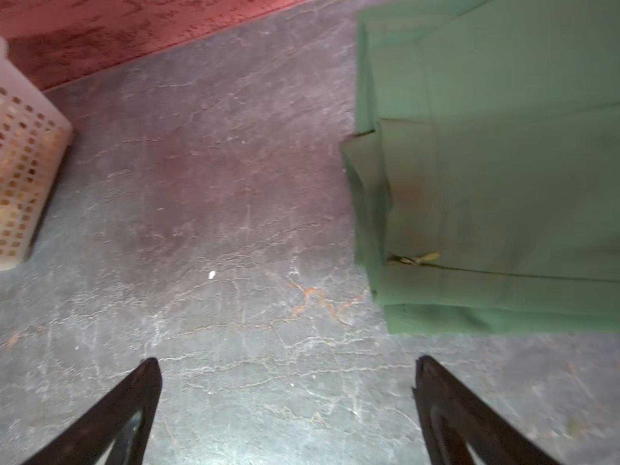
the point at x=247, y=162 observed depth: 25.9 centimetres
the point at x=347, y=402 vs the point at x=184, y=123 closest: the point at x=347, y=402
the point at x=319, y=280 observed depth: 21.6 centimetres
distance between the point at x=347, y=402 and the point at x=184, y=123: 30.6 centimetres
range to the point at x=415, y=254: 17.6 centimetres
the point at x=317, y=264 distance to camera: 22.0 centimetres
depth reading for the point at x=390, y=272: 17.8 centimetres
